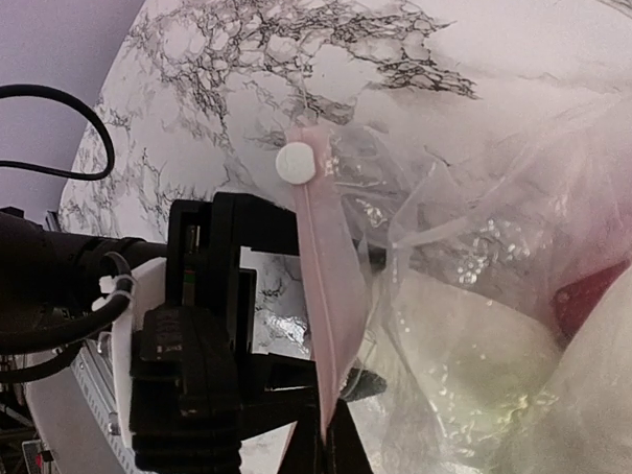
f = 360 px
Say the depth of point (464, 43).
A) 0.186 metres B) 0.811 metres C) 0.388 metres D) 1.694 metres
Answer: A
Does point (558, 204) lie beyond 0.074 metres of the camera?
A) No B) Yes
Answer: B
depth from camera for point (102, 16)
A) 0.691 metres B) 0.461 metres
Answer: B
